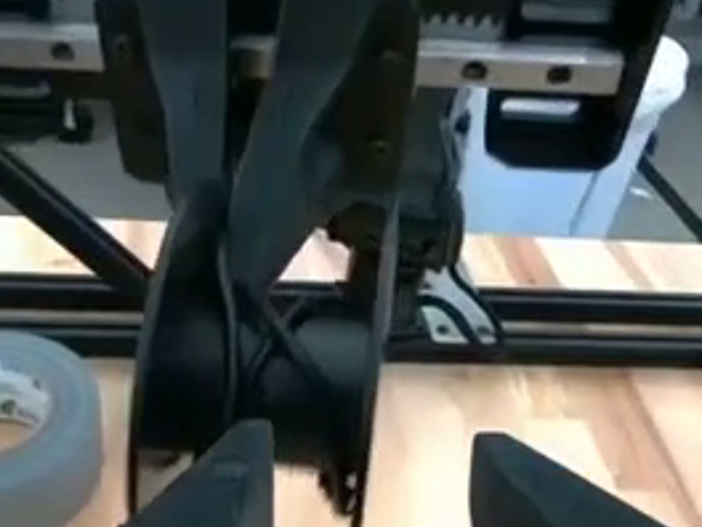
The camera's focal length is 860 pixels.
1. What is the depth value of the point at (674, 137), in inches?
122.9in.
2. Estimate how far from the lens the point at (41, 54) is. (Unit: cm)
20.9cm.
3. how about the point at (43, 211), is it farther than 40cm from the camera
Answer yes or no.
Yes.
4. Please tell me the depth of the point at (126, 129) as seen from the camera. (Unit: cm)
20.8cm.
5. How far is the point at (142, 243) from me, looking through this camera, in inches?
28.0in.
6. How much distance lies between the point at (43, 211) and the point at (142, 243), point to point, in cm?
18.8cm.
